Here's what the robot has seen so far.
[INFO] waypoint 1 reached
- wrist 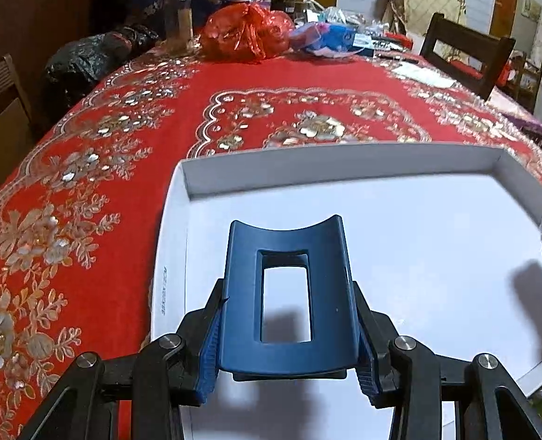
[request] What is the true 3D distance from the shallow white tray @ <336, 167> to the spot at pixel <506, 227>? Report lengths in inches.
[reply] 6.7
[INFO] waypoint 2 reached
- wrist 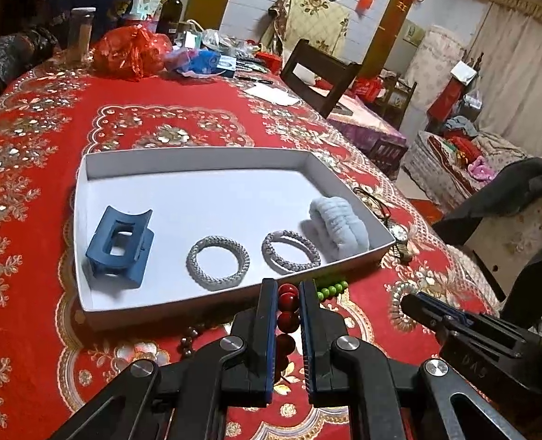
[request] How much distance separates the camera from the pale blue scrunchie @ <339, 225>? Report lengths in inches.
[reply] 12.9
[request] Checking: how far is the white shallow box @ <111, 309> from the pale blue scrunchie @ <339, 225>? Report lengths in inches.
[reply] 9.9
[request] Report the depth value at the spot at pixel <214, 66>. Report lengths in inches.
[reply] 29.1
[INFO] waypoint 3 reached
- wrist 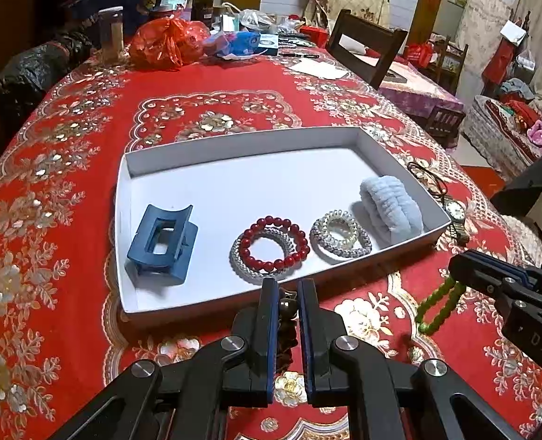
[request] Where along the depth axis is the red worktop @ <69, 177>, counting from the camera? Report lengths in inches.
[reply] 12.9
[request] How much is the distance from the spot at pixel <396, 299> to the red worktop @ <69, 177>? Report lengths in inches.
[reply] 17.0
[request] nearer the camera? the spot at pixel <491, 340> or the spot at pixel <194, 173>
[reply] spot at pixel <491, 340>
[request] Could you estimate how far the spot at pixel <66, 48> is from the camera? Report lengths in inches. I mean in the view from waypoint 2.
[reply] 23.5
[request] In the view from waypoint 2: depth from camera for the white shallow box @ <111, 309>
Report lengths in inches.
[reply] 6.8
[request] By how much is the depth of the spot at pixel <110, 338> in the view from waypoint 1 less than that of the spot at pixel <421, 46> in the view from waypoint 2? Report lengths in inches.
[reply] 106.2
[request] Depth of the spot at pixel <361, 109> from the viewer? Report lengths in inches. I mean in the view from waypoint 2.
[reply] 95.7
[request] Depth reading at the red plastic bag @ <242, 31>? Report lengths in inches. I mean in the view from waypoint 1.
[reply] 20.5
